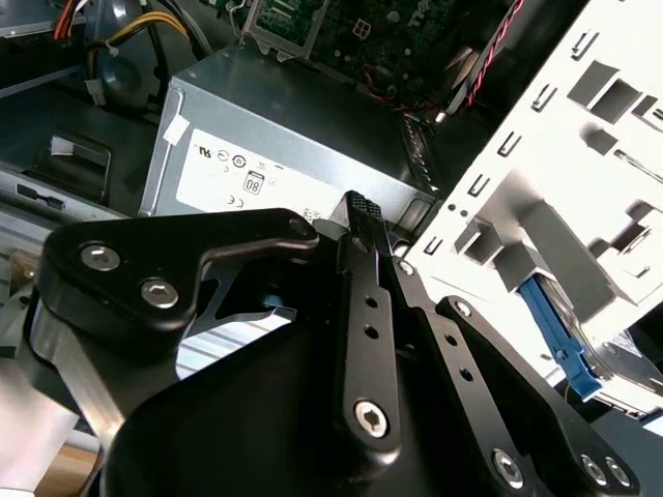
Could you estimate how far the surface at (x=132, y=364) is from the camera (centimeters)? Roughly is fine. 7 cm
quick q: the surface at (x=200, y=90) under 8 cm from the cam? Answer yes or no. No
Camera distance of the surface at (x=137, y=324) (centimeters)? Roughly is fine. 7 cm
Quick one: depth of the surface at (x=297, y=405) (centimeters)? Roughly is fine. 7 cm
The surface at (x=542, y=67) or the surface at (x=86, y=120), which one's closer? The surface at (x=542, y=67)
